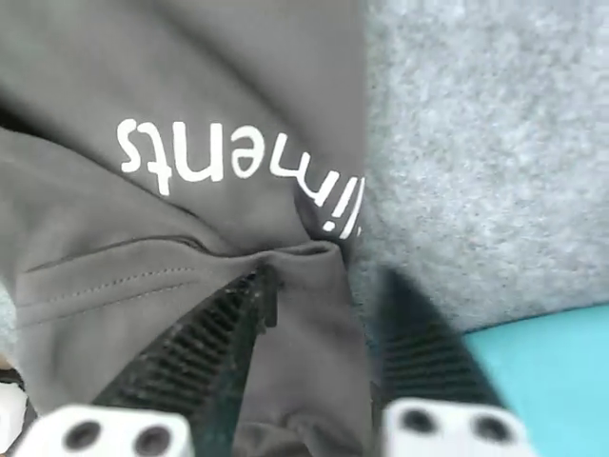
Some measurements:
Point column 476, row 276 has a depth from the camera of 14.0 centimeters.
The distance of point column 316, row 66 from point column 98, row 220 is about 8.9 centimeters.
Point column 292, row 160 lies at a distance from point column 476, row 276 of about 7.1 centimeters.
The camera is separated from point column 292, row 160 by 12.5 centimeters.
Going straight from point column 531, row 250 to point column 51, row 109 covers 14.9 centimeters.
The distance from the camera to point column 446, row 202 is 12.9 centimeters.
The scene depth at point column 51, row 109 is 12.7 centimeters.
From the lens, point column 316, row 66 is about 10.9 centimeters away.
